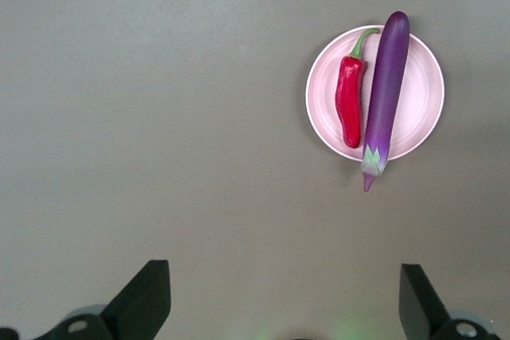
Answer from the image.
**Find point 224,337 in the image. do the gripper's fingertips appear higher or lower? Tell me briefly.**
In the image, the gripper's fingertips appear higher than point 224,337.

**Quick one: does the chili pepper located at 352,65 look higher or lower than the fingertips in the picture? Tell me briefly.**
In the picture, the chili pepper located at 352,65 appears higher than the fingertips.

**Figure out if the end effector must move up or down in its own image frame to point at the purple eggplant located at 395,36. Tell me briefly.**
Go up to aim at the purple eggplant.

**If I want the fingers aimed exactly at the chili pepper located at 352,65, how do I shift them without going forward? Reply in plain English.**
Needs 68mm to the right and 131mm up to point at the chili pepper located at 352,65.

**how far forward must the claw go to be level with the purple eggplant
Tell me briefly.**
Roughly 360mm.

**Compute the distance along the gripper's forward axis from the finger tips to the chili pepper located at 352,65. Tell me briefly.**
388mm.

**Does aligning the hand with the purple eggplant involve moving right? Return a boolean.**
true

